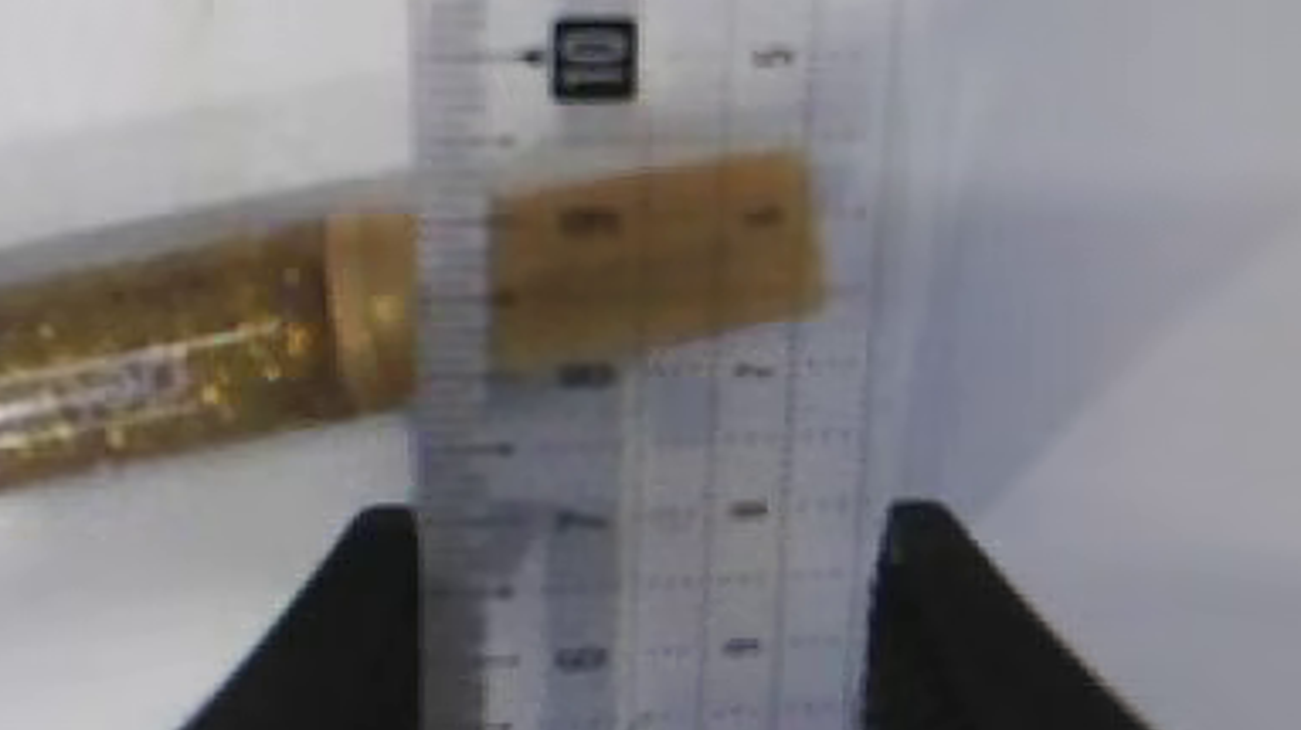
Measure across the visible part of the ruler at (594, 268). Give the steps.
True size ≈ 3.4 cm
Edges: (422, 268), (884, 268)
Apparent size = 884 − 422 = 462 px
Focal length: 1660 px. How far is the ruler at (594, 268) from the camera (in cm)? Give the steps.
Distance = focal length × true size / apparent size = 1660 × 3.4 / 462 = 12.2 cm
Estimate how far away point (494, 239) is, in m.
0.11
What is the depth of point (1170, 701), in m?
0.14
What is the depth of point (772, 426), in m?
0.12
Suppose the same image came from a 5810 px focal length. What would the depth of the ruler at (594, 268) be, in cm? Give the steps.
Distance = focal length × true size / apparent size = 5810 × 3.4 / 462 = 42.8 cm
